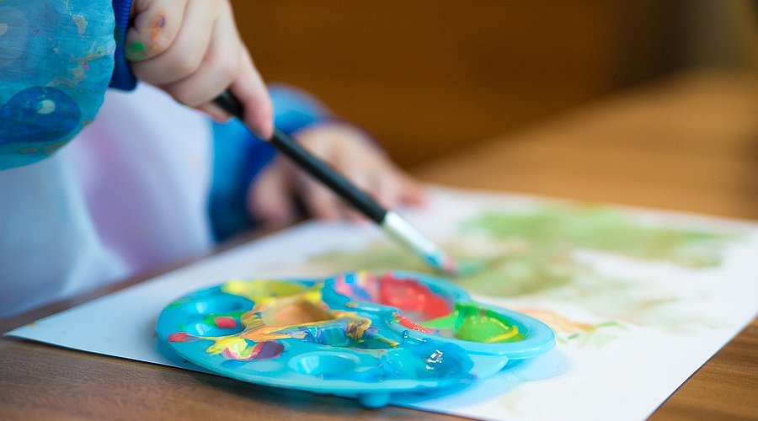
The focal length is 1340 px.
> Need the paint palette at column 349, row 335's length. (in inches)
6.7 in.
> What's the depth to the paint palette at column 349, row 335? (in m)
0.578 m.
